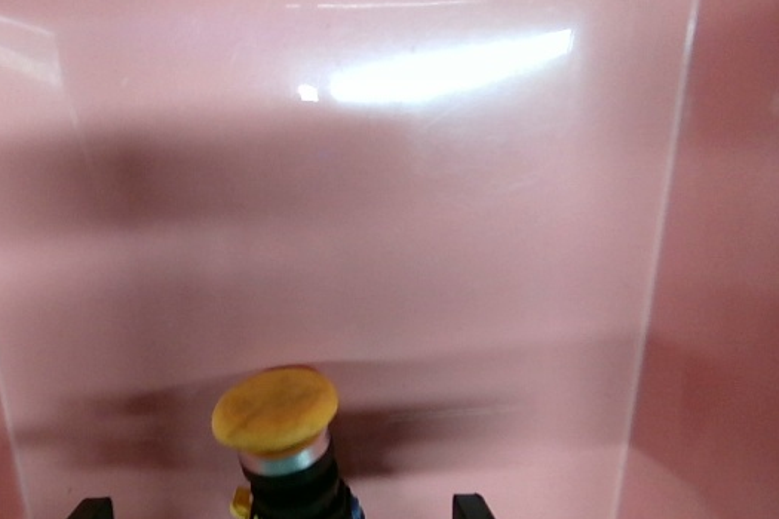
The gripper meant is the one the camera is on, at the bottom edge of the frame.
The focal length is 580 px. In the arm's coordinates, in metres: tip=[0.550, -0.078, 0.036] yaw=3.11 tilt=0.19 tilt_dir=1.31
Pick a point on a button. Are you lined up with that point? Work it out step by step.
Button: at (285, 497)
Where the gripper would land: (289, 479)
Gap right in the image ≈ -0.002 m
Gap up in the image ≈ -0.008 m
Image right, in the arm's axes = (cos(yaw), sin(yaw)) = (cos(3.11), sin(3.11)) = (-1.000, 0.032)
Image up, in the arm's axes = (-sin(yaw), cos(yaw)) = (-0.032, -1.000)
Move = gap right · image right + gap up · image up = -0.002 · (-1.000, 0.032) + (-0.008) · (-0.032, -1.000) = (0.002, 0.008) m
Target = tip + move = (0.550, -0.078) + (0.002, 0.008) = (0.552, -0.070) m
Length of the move = √(0.002² + 0.008²) = 0.008 m
Lined up (within 0.02 m)? 0.008 < 0.02, so yes
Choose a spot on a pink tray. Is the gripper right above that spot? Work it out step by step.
Pink tray: at (290, 208)
Where the gripper would land: (289, 479)
Gap right in the image ≈ 0.000 m
Gap up in the image ≈ 0.079 m
Image right, in the arm's axes = (cos(yaw), sin(yaw)) = (cos(3.11), sin(3.11)) = (-1.000, 0.032)
Image up, in the arm's axes = (-sin(yaw), cos(yaw)) = (-0.032, -1.000)
Move = gap right · image right + gap up · image up = 0.000 · (-1.000, 0.032) + 0.079 · (-0.032, -1.000) = (-0.003, -0.079) m
Target = tip + move = (0.550, -0.078) + (-0.003, -0.079) = (0.547, -0.157) m
Length of the move = √((-0.003)² + (-0.079)²) = 0.079 m
Lined up (within 0.02 m)? 0.079 ≥ 0.02, so no
